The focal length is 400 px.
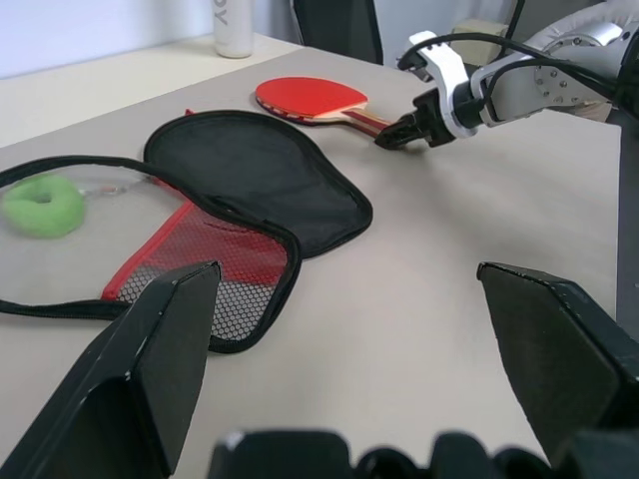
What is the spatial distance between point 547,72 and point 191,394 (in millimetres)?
371

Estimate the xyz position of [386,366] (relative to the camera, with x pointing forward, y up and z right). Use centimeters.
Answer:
(25.7, -8.2, 4.3)

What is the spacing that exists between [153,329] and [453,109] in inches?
16.08

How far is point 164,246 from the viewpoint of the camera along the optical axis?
0.315 metres

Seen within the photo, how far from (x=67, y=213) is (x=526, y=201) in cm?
44.9

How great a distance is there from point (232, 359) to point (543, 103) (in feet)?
1.098

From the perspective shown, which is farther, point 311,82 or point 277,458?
point 311,82

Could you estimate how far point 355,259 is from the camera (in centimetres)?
33.3

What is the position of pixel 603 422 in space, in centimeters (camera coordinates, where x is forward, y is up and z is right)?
(6.1, -2.8, 4.4)

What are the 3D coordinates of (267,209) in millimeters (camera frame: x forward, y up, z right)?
(368, 31, -50)

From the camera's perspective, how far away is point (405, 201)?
1.343 feet

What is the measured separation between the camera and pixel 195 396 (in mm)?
81

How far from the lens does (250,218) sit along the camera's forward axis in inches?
13.44

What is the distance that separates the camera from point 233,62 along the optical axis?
729 mm

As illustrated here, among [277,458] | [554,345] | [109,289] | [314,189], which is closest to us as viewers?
[277,458]

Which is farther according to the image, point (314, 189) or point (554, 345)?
point (314, 189)

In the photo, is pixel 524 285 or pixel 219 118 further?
pixel 219 118

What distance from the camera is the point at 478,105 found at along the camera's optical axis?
385mm

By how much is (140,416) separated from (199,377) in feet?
0.081

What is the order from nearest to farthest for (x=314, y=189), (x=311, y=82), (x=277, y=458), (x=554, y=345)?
(x=277, y=458) → (x=554, y=345) → (x=314, y=189) → (x=311, y=82)

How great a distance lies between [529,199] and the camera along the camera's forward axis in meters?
0.425

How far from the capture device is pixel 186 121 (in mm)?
498

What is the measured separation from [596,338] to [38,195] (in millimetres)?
404
